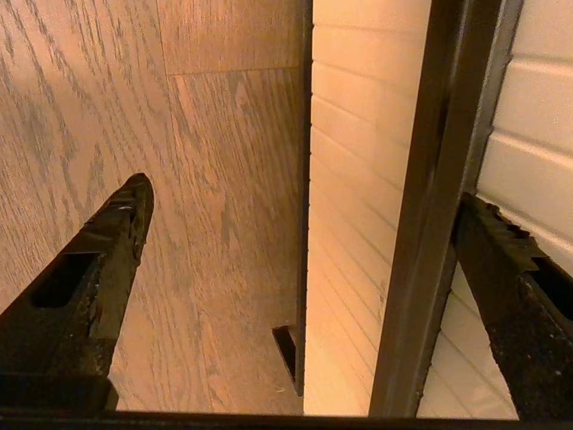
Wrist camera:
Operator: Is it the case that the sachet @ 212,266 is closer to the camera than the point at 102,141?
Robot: I'd need a view that shows the sachet, and this one doesn't.
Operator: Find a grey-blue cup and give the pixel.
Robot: I don't see any grey-blue cup in this image.
